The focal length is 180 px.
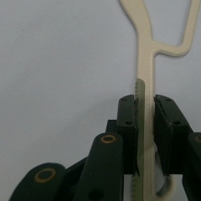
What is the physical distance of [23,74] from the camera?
0.409 ft

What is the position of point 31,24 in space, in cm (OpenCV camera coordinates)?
(-4.7, -5.3, 13.3)

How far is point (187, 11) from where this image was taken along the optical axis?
0.122 meters

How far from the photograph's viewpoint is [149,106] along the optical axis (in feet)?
0.301

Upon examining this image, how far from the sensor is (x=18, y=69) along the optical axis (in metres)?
0.126

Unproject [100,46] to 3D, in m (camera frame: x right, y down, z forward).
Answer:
(0.000, -0.036, 0.123)

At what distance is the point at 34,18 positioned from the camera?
5.29 inches

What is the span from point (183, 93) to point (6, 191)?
11.7 cm

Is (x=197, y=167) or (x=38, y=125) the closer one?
(x=197, y=167)

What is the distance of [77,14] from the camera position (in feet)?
0.431

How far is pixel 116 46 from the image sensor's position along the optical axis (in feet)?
0.400

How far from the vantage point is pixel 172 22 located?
121mm

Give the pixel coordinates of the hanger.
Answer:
(146, 63)

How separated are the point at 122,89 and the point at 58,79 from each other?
42 mm

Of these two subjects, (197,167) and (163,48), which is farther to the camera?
(163,48)

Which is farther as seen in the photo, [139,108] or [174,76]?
[174,76]

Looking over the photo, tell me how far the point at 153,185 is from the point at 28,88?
0.093 m

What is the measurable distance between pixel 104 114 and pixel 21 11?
3.76 inches
